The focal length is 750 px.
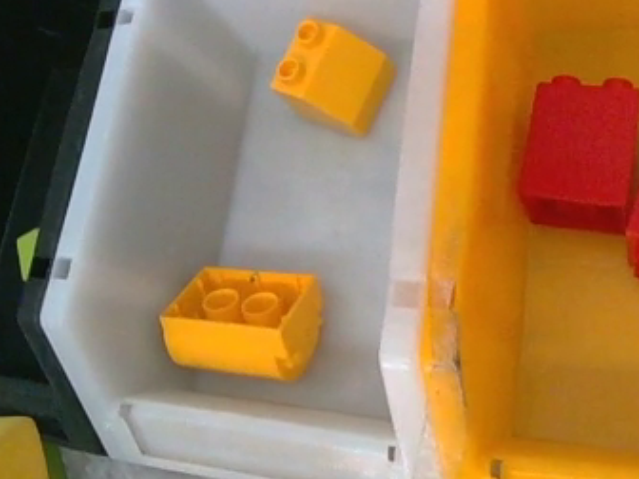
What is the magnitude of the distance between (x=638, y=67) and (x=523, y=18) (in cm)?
5.0

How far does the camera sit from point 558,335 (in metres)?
0.241

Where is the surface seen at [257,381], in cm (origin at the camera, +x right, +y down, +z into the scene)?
(-2.3, 5.2, 28.2)

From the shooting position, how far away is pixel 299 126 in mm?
304

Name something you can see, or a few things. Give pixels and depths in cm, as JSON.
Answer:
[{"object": "white bin", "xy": [227, 158], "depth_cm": 30.4}]

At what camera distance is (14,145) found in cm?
35.6

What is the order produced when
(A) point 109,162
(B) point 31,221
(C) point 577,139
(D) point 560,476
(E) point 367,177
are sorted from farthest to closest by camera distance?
(B) point 31,221
(E) point 367,177
(A) point 109,162
(C) point 577,139
(D) point 560,476

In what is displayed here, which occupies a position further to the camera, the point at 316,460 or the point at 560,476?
the point at 316,460

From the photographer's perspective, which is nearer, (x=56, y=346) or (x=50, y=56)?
(x=56, y=346)

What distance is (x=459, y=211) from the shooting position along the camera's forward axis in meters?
0.185

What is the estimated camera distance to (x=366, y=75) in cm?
27.9

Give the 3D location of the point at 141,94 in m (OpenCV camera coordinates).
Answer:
(-0.061, -0.050, 0.254)

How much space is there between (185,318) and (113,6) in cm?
11.2

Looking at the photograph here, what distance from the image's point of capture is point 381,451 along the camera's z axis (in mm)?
215

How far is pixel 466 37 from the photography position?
0.646 ft

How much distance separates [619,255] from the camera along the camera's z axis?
0.785 ft

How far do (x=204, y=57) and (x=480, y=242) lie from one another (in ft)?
0.476

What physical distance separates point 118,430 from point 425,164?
0.455 ft
